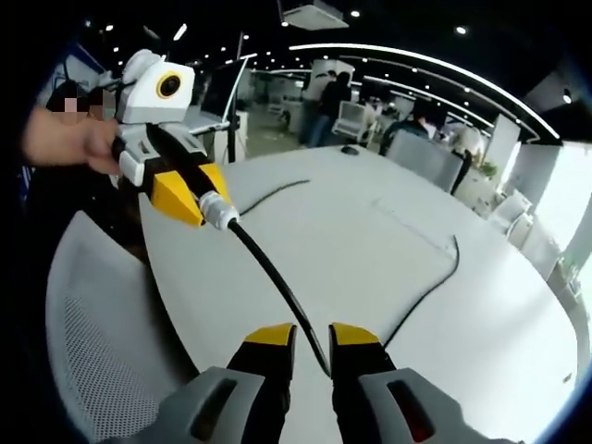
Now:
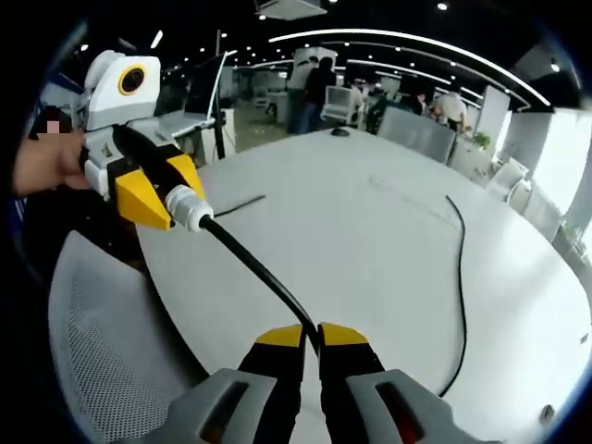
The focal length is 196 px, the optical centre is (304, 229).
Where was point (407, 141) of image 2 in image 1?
[414, 165]
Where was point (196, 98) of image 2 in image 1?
[213, 98]
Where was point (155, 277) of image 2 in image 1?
[155, 266]
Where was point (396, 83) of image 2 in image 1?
[409, 104]
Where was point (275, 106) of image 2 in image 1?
[288, 115]
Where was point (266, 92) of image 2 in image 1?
[281, 100]
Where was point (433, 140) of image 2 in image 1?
[440, 166]
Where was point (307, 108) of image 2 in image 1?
[320, 121]
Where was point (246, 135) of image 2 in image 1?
[257, 139]
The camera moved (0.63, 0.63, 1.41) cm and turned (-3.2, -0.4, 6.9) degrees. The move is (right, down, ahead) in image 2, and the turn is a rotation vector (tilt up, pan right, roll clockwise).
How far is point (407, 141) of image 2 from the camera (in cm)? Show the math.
Match in image 1: (414, 165)
Lens distortion: too large to triangulate
Depth by eye ≈ 92.3 cm
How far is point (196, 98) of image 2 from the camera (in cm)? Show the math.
Match in image 1: (213, 98)
Lens distortion: too large to triangulate
Depth by eye ≈ 52.0 cm
